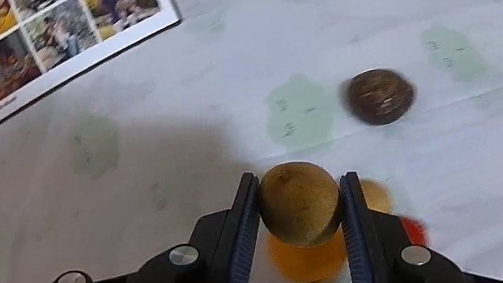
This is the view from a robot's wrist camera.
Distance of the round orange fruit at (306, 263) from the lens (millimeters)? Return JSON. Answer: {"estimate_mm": 145}
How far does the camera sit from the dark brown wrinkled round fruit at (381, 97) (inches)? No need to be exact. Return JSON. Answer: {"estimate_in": 9}
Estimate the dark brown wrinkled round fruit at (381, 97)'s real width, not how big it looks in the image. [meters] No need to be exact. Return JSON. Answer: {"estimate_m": 0.04}
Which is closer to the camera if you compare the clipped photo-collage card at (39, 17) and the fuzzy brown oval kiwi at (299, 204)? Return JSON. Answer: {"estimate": "fuzzy brown oval kiwi"}
